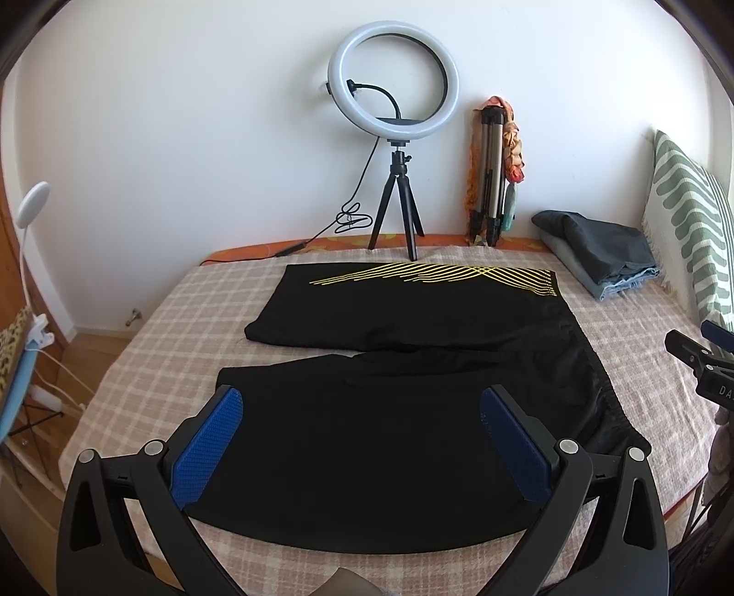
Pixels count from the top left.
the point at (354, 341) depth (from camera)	331 mm
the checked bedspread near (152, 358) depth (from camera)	347 mm
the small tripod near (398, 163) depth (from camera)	468 mm
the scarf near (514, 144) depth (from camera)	422 mm
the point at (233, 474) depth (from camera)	207 mm
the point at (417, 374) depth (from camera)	289 mm
